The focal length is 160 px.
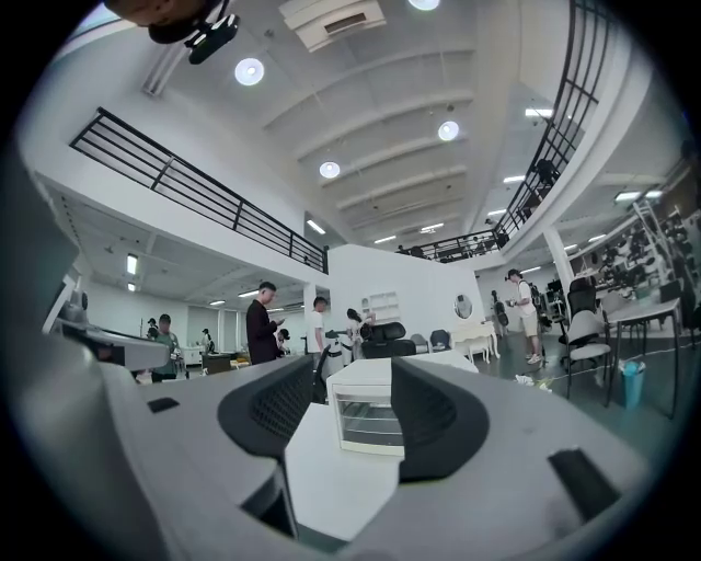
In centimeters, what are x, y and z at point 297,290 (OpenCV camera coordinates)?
(-191.3, 51.7, 566.8)

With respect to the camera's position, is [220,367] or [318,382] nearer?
[318,382]

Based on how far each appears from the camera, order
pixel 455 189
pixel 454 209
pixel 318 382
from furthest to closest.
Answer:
1. pixel 454 209
2. pixel 455 189
3. pixel 318 382

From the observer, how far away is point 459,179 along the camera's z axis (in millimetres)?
5519

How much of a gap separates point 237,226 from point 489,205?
376.39 inches

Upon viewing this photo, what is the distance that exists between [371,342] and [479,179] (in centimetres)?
685.5

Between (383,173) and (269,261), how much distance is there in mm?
5133

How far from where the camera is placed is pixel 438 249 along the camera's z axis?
5.95m

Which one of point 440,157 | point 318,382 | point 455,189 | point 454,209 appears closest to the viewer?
point 318,382

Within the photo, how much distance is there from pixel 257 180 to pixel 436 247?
6289 millimetres

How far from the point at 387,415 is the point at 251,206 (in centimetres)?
399.4

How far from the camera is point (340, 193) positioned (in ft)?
20.81

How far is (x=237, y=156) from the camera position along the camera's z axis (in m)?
2.84

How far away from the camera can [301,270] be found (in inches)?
163.32

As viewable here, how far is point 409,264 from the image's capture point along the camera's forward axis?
168.31 inches

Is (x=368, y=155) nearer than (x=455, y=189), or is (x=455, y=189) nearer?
(x=368, y=155)

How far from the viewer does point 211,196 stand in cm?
236.0

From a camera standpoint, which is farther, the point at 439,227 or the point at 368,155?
the point at 439,227

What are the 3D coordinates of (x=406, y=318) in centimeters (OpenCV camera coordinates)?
(136.6, 104.1, 391.7)

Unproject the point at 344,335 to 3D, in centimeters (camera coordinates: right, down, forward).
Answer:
(-18.2, 151.4, 406.4)

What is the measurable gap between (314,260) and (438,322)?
13.623ft

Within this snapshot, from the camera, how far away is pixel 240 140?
2.82 metres

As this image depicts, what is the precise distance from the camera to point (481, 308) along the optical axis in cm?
340.2

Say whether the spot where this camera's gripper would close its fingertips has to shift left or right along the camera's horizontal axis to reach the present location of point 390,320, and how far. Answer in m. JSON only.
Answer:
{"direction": "right", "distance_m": 0.986}

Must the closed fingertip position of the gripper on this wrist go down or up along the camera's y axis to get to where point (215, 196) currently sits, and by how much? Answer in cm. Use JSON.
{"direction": "up", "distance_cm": 155.3}

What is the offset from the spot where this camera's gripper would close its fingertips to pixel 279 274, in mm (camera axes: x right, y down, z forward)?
(-1585, -92, 3399)

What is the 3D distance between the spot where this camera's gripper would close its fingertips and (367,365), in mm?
552
